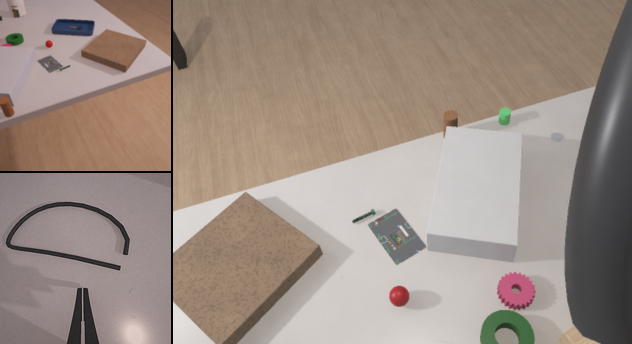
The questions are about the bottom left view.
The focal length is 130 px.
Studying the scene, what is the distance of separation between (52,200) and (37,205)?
0.062 ft

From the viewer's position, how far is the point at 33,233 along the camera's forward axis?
0.146 metres

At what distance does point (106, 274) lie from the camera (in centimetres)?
12.6

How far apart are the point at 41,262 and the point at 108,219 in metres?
0.081

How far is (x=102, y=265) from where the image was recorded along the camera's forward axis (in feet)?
0.407

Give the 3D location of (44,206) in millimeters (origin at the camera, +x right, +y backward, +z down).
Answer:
(-44, -144, -56)

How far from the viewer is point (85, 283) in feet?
0.419

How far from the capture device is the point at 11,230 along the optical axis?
0.146 metres

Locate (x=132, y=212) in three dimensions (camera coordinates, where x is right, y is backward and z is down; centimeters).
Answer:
(4.6, -13.2, -4.4)

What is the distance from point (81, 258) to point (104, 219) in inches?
1.81

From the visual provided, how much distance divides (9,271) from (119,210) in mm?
131

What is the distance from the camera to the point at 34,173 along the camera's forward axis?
15.9cm

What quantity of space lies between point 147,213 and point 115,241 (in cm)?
4.0

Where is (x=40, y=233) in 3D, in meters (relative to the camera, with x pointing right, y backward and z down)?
(-0.049, -0.144, -0.027)

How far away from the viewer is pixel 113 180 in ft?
0.461

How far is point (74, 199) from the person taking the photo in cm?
14.4

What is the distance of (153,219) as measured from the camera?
0.418ft
